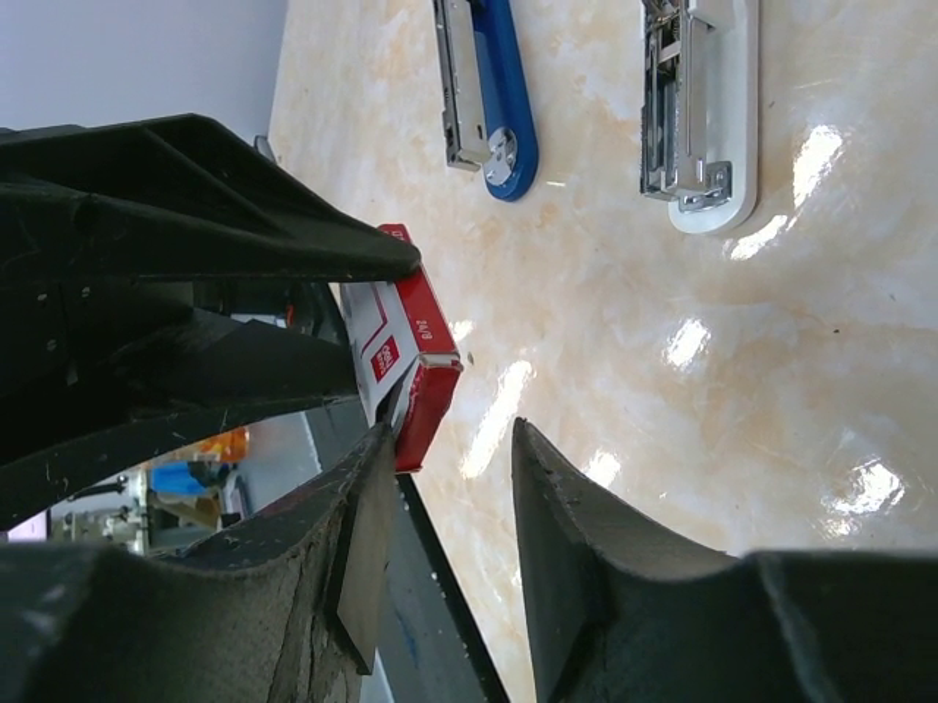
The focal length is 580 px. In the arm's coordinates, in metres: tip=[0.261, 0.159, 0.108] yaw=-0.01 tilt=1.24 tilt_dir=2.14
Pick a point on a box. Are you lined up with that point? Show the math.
Box: pixel (408, 366)
Where the gripper would land, going straight down: (454, 434)
Offset right in the image: about 0.003 m
Offset up in the image: about 0.017 m
Image right, in the arm's axes = (cos(yaw), sin(yaw)) = (cos(-0.01), sin(-0.01)) = (1.000, -0.010)
Image up, in the arm's axes = (-sin(yaw), cos(yaw)) = (0.010, 1.000)
Move = offset right * image right + offset up * image up = 0.003 * (1.000, -0.010) + 0.017 * (0.010, 1.000) = (0.003, 0.017) m
Goal = tip + move = (0.261, 0.159) + (0.003, 0.017) = (0.264, 0.176) m
Distance to move = sqrt(0.003^2 + 0.017^2) = 0.017 m
Lined up (within 0.02 m)? 0.017 < 0.02, so yes
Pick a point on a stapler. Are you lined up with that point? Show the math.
Stapler: pixel (490, 135)
Where the gripper would land, going straight down: (454, 434)
Offset right in the image: about -0.107 m, after correcting for the viewing angle (in raw pixels, the point is right of the landing spot)
Offset up in the image: about 0.138 m
Image right, in the arm's axes = (cos(yaw), sin(yaw)) = (cos(-0.01), sin(-0.01)) = (1.000, -0.010)
Image up, in the arm's axes = (-sin(yaw), cos(yaw)) = (0.010, 1.000)
Move = offset right * image right + offset up * image up = -0.107 * (1.000, -0.010) + 0.138 * (0.010, 1.000) = (-0.106, 0.139) m
Goal = tip + move = (0.261, 0.159) + (-0.106, 0.139) = (0.155, 0.298) m
Distance to move = sqrt((-0.106)^2 + 0.139^2) = 0.175 m
Lined up (within 0.02 m)? 0.175 >= 0.02, so no
